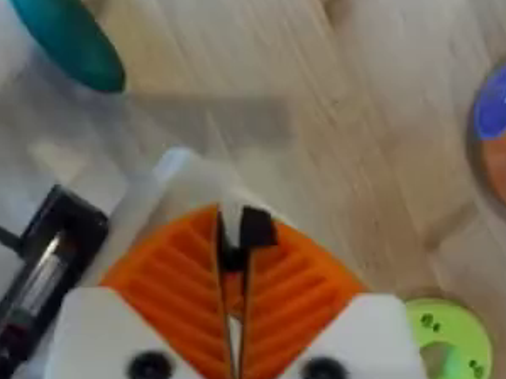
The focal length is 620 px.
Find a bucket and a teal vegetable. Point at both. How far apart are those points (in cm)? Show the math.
Bucket: pixel (495, 164), depth: about 38.4 cm
Teal vegetable: pixel (60, 17), depth: about 33.6 cm
Difference in the image plane: about 26.8 cm
Depth difference = 38.4 - 33.6 = 4.8 cm
Distance = sqrt(difference in the image plane^2 + depth difference^2) = sqrt(26.8^2 + 4.8^2) = 27.2 cm
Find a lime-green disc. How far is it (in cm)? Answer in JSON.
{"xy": [451, 359], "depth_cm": 42.7}
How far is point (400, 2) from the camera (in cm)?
39.9
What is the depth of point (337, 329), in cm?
15.3
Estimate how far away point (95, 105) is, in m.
0.37
